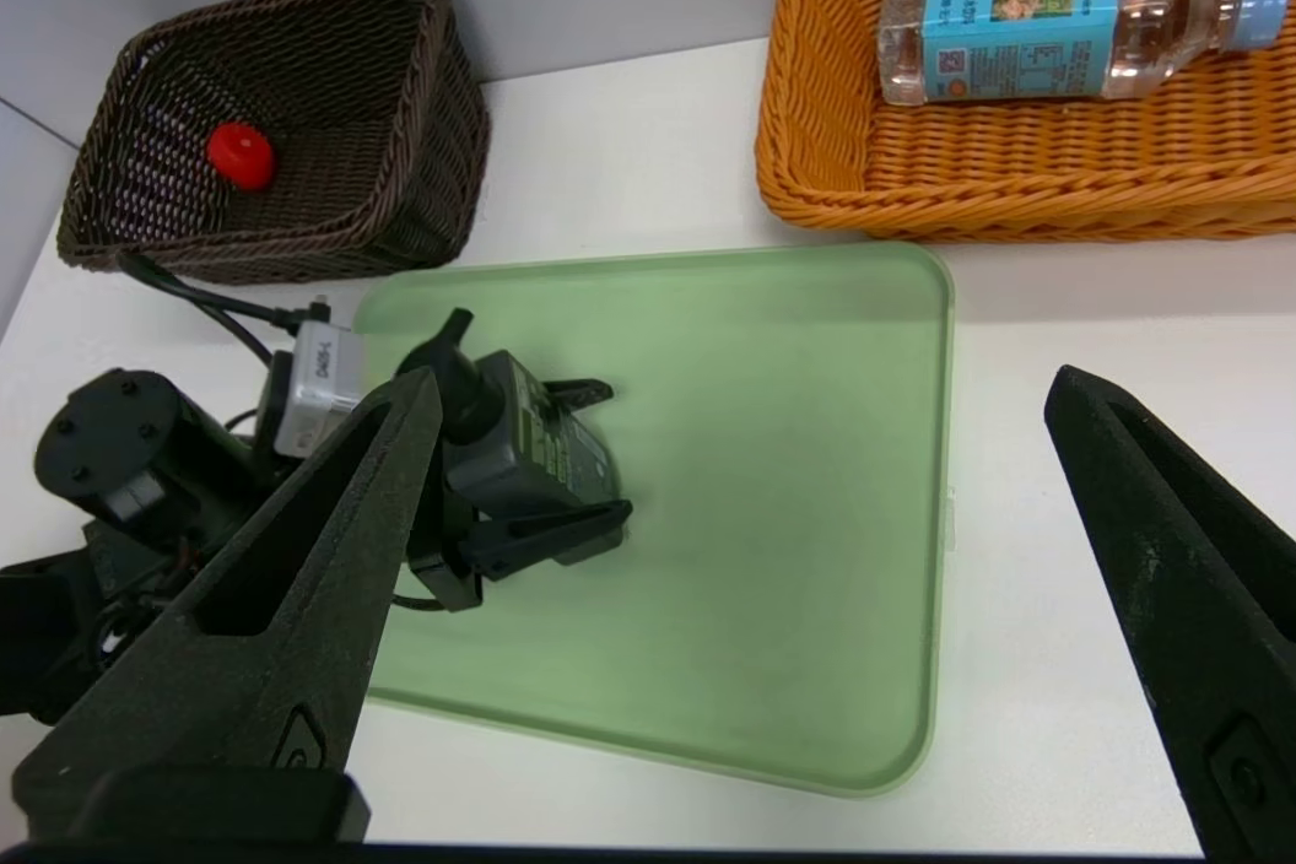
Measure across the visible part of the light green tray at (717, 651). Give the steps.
Real size ≈ 27.4 cm
Edge pixels: (654, 257), (654, 756)
Size in the image = 756 - 257 = 499 px
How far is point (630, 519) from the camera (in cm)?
42.7
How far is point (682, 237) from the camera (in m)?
0.479
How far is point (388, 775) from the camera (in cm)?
42.8
